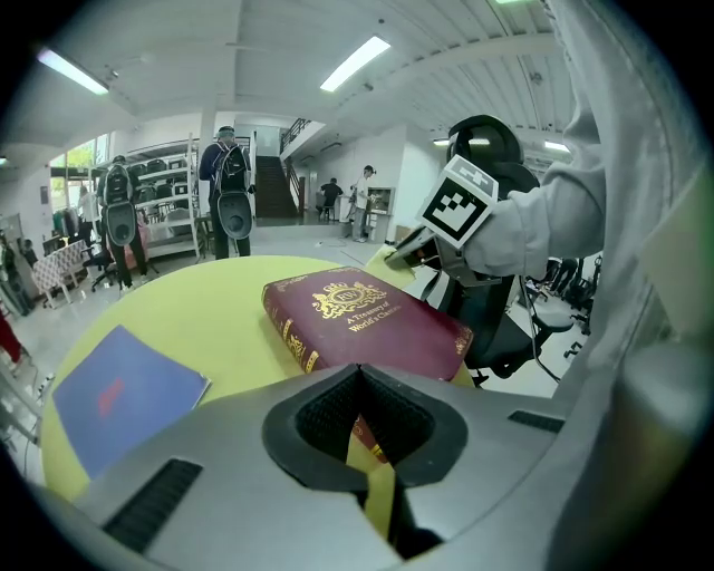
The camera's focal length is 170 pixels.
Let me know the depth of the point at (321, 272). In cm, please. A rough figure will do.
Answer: About 26 cm.
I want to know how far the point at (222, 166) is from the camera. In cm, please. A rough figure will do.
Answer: About 111 cm.
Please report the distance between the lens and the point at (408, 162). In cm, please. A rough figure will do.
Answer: About 340 cm.
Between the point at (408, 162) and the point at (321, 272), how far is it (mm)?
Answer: About 4443 mm.
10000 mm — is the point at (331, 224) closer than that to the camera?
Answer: Yes.
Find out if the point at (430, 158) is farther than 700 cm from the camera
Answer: No.
